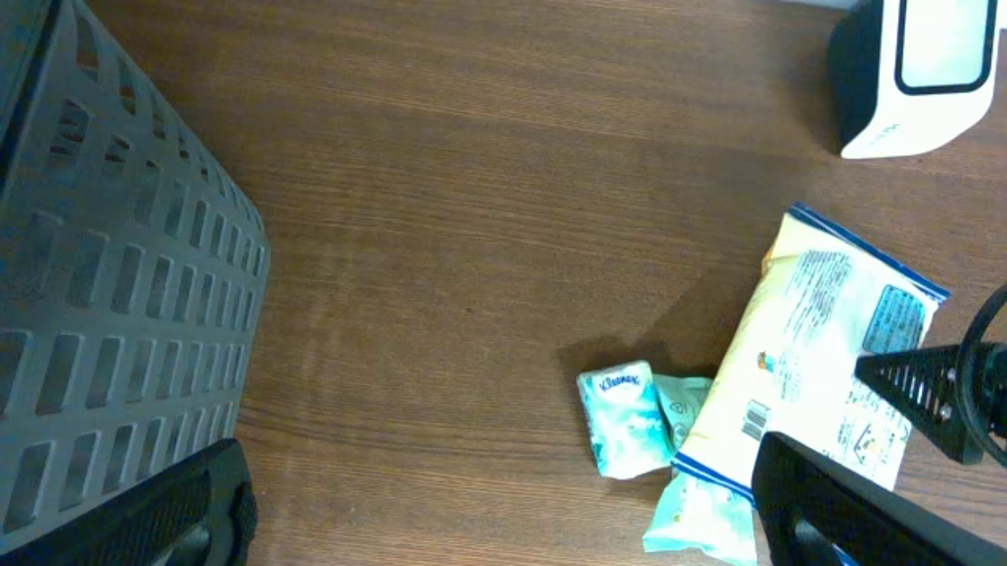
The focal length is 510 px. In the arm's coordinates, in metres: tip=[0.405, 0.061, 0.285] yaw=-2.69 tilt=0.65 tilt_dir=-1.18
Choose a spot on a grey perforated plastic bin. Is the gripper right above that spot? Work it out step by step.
Grey perforated plastic bin: pixel (134, 249)
Where the gripper would land: (487, 403)
Offset right in the picture ≈ -0.148 m
Offset up in the picture ≈ 0.067 m
Picture right, in the arm's axes = (cos(yaw), sin(yaw)) = (cos(-2.69), sin(-2.69)) = (-0.900, -0.436)
Picture up, in the arm's axes = (-sin(yaw), cos(yaw)) = (0.436, -0.900)
Move = offset right × picture right + offset up × picture up = -0.148 × (-0.900, -0.436) + 0.067 × (0.436, -0.900) = (0.162, 0.004) m
Target = tip + move = (0.405, 0.061) + (0.162, 0.004) = (0.567, 0.065) m
Length of the move = √(0.162² + 0.004²) = 0.162 m
Lined up (within 0.02 m)? 0.162 ≥ 0.02, so no
